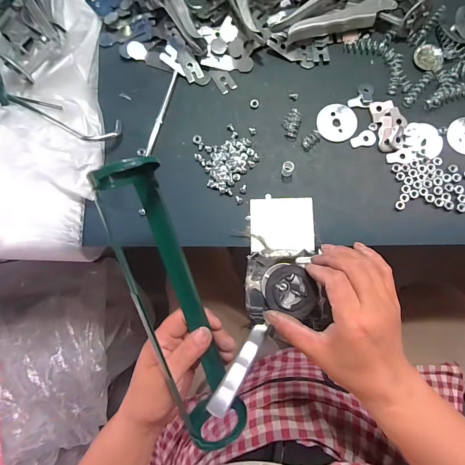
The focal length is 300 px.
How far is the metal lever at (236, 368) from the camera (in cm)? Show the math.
Edges: (265, 323), (212, 416)
True span ≈ 9.8 cm
Span in pixels = sqrt((265 - 212)^2 + (416 - 323)^2) = 107 px
Depth = focal length * true span / span in pixels = 300 * 9.8 / 107 = 27.5 cm
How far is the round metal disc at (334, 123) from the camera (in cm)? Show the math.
Edges: (316, 123), (357, 123)
True span ≈ 5.0 cm
Span in pixels = 357 - 316 = 41 px
Depth = focal length * true span / span in pixels = 300 * 5.0 / 41 = 36.6 cm
